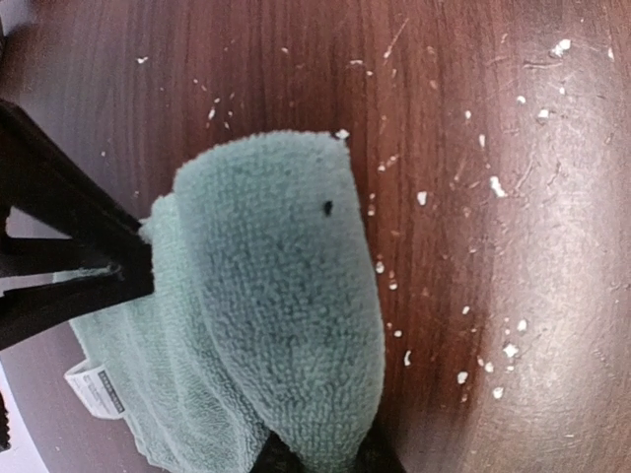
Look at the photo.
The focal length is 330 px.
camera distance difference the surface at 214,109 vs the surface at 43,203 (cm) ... 4.4
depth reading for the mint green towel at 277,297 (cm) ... 8.1
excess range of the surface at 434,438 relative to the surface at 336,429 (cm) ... 2.8
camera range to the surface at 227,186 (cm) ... 8.2
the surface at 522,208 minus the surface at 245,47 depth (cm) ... -2.1
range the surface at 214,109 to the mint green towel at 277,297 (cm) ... 7.1
